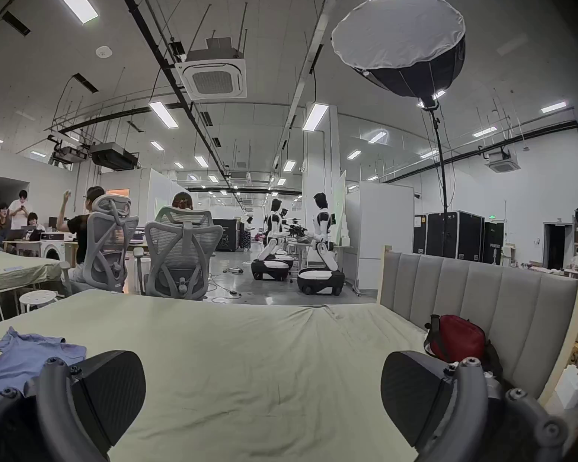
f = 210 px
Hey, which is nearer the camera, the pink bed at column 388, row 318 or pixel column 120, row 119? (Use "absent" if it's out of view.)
absent
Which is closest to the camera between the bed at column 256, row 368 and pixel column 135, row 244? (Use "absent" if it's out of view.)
the bed at column 256, row 368
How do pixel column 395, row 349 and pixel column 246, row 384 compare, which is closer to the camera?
pixel column 246, row 384
